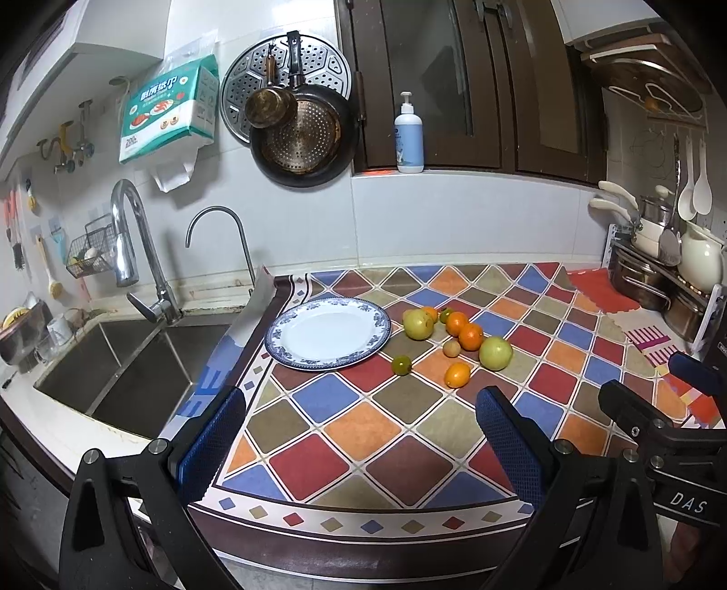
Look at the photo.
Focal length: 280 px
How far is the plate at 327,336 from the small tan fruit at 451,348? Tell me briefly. Estimated: 8.3 inches.
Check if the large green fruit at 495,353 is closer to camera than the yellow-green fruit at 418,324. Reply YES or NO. YES
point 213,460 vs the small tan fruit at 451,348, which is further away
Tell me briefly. the small tan fruit at 451,348
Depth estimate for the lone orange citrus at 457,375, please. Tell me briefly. Maybe 13.6 inches.
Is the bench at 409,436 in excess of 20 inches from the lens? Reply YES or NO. NO
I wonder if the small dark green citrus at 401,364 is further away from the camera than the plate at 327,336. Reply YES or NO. NO
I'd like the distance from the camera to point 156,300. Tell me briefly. Maybe 27.3 inches.
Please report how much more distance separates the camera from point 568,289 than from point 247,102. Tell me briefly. Roughly 6.6 inches farther from the camera.
